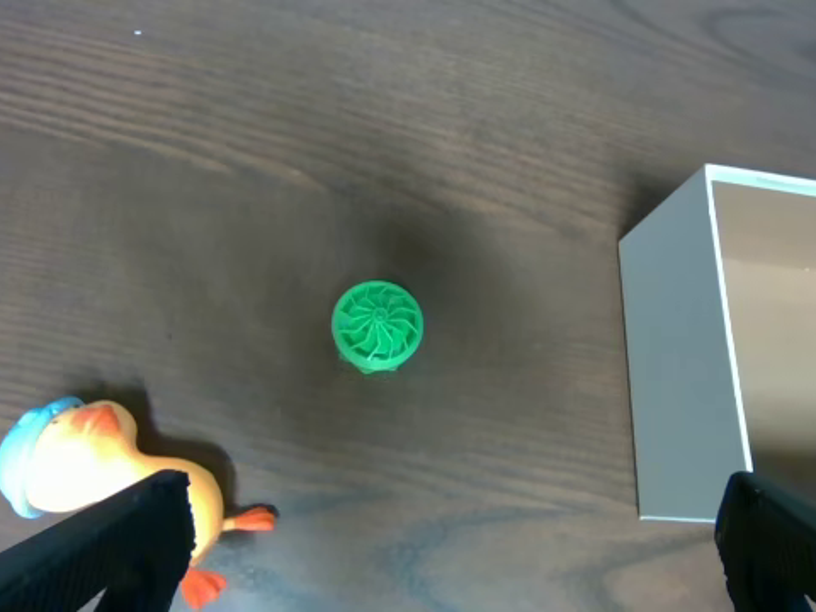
If y counts upward from the bottom of the image, does max(y of the yellow duck toy near (67, 461), y of the green round toy near (378, 323)) equal the y of the yellow duck toy near (67, 461)?
no

To get the box near (804, 283) more centred, should the arm rotate the camera a bit left?
no

With sorted(objs, key=lambda o: -o.x), would the box near (804, 283) appear after or before a detection at the image's centre column?
before

Going to the yellow duck toy near (67, 461) after the green round toy near (378, 323), would the gripper head right or left?
left

After a horizontal flip of the picture, would the green round toy near (378, 323) sit further to the right or left than the yellow duck toy near (67, 461)?
left

